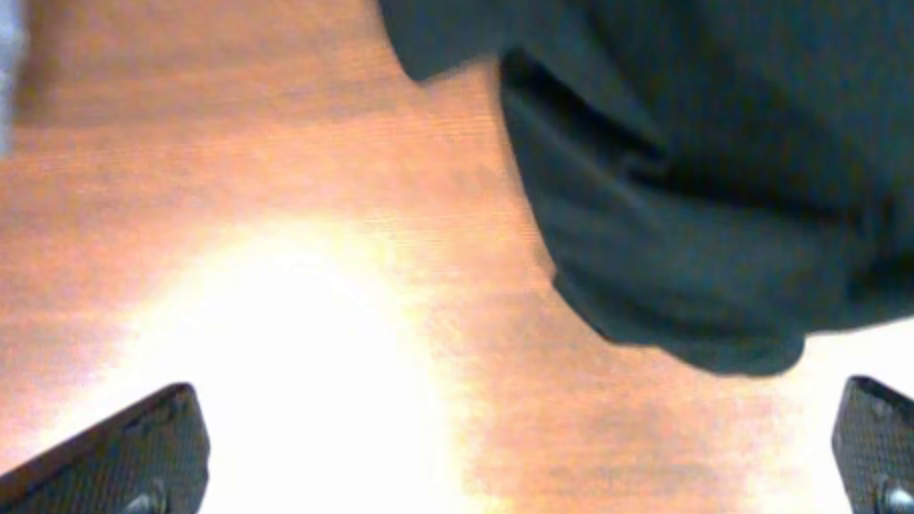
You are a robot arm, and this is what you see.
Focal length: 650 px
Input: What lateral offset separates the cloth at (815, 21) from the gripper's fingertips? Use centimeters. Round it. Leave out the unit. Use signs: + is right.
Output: +13
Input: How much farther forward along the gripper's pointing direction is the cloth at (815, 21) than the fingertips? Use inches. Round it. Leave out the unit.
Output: 9
